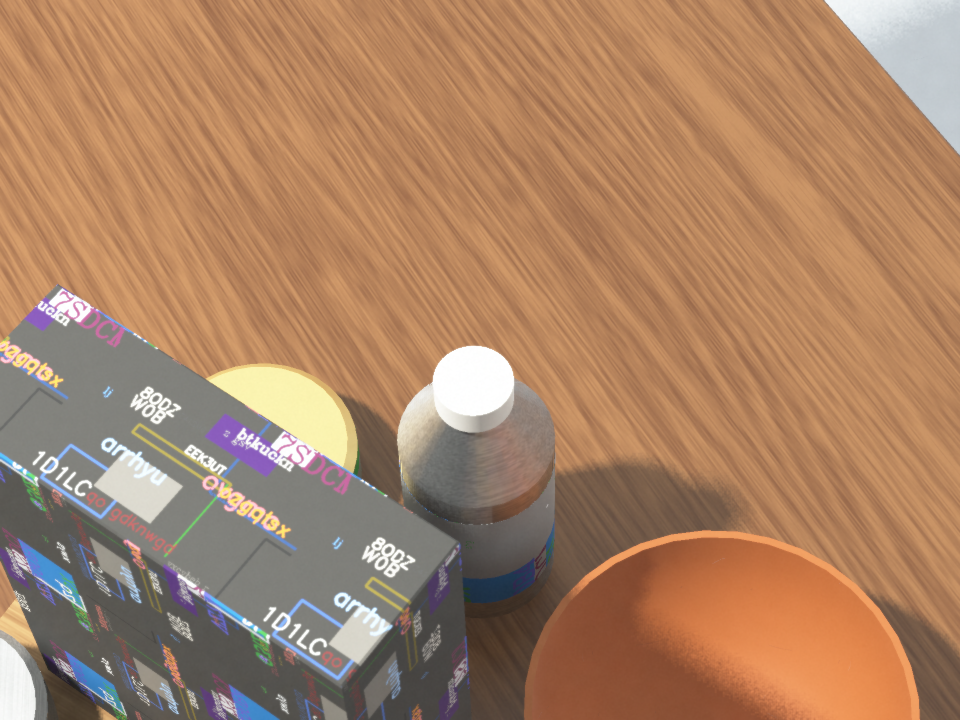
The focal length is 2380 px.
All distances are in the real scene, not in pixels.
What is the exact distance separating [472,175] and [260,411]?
0.174 m

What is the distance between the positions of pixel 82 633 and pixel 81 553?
9.2cm

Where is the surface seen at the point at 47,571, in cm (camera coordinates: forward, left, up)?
(86.4, 15.7, -7.7)

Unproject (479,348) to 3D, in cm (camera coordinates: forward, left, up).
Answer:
(89.3, 0.0, 0.4)

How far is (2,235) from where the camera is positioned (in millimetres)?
1098

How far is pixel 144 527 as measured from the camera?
0.775 m

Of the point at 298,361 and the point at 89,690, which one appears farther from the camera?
the point at 298,361

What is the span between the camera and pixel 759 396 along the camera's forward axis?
3.429ft

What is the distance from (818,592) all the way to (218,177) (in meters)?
0.355

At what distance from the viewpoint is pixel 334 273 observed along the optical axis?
1.083m

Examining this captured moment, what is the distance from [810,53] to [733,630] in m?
0.316

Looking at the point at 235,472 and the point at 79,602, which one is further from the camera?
the point at 79,602

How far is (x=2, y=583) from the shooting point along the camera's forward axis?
1.006 meters

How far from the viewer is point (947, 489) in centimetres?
101.9

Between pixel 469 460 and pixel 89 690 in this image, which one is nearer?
pixel 469 460

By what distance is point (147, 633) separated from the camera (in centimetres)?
84.2

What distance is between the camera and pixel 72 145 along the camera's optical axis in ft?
3.688
